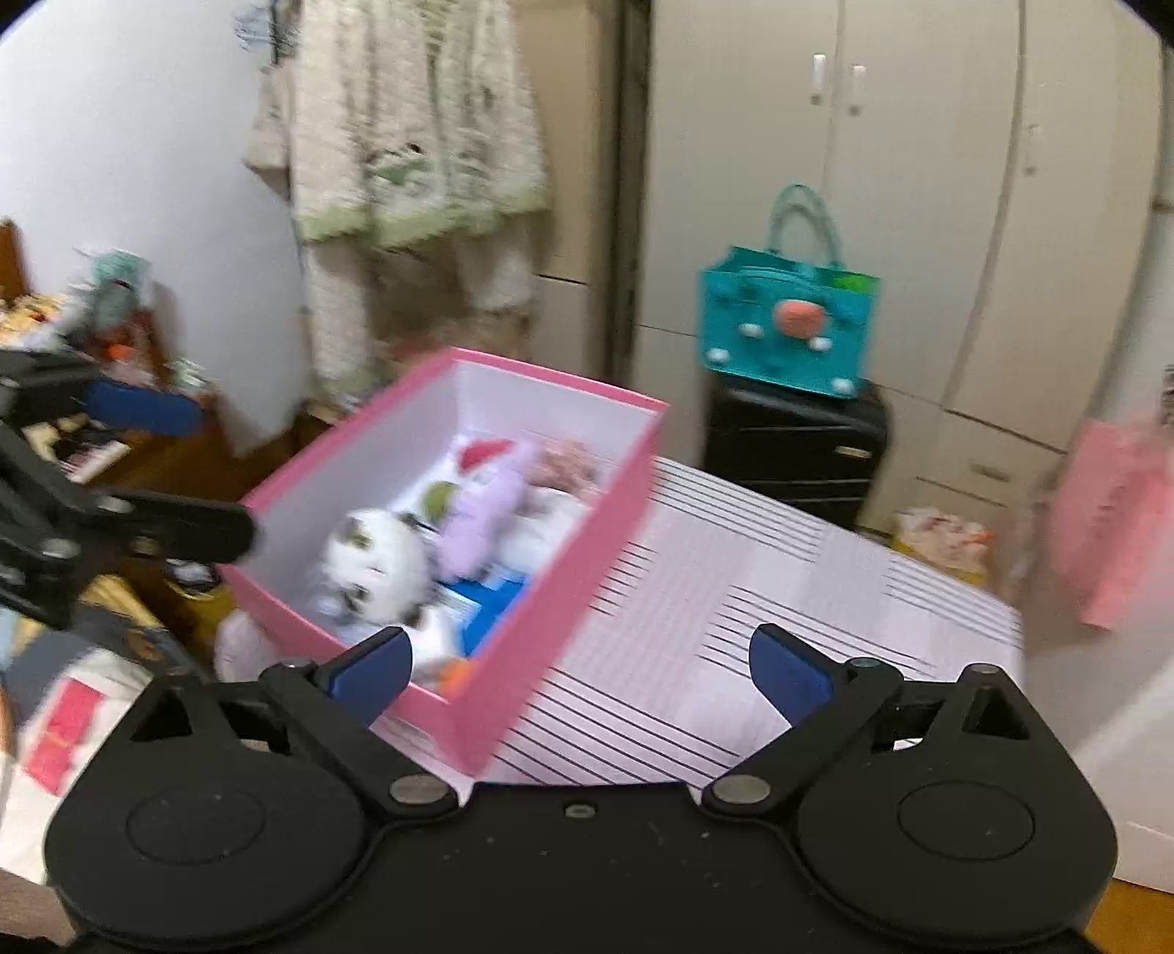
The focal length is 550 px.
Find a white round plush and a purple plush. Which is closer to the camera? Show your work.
White round plush: pixel (376, 558), depth ≈ 32.0 cm
Purple plush: pixel (491, 498), depth ≈ 37.5 cm
Comparison: 32.0 < 37.5
Closer to the camera: white round plush
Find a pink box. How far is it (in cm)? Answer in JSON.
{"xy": [376, 452], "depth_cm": 42.4}
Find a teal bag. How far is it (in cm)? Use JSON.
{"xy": [760, 319], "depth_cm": 84.6}
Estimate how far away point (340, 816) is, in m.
0.047
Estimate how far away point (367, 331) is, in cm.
101.2
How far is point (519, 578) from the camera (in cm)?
39.0
